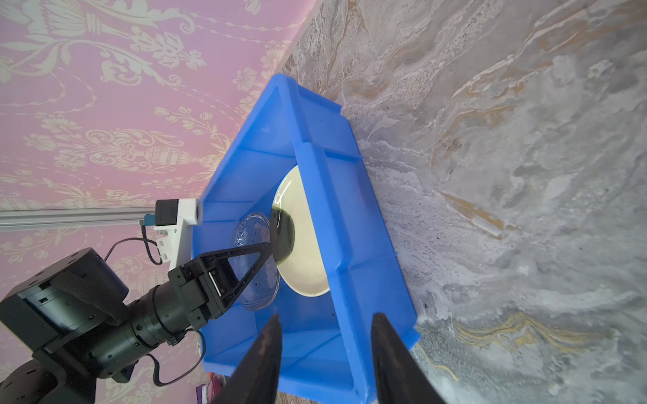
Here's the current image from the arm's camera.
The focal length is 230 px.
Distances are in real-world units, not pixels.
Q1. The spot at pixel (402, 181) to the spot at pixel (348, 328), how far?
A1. 13.4 cm

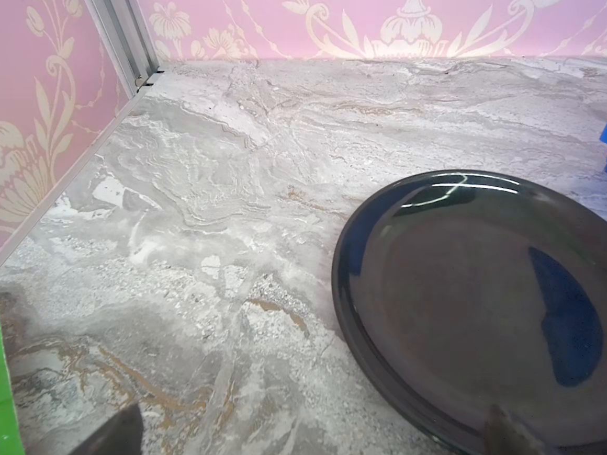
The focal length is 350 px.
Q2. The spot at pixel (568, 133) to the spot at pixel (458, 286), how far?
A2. 17.3 cm

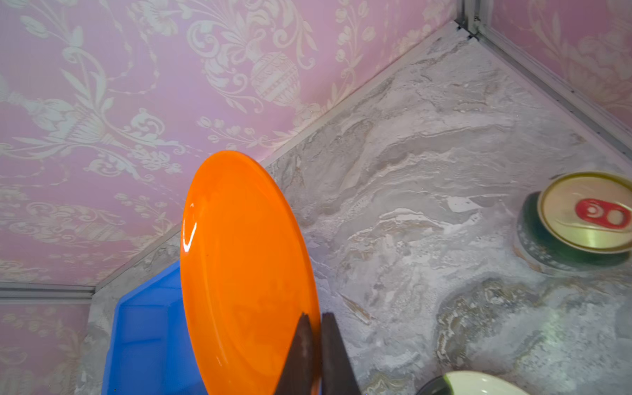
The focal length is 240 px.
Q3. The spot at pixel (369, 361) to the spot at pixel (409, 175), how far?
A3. 23.8 cm

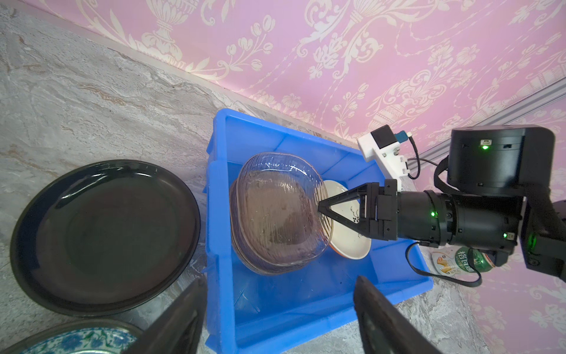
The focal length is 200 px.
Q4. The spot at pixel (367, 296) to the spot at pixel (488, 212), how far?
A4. 21.9 cm

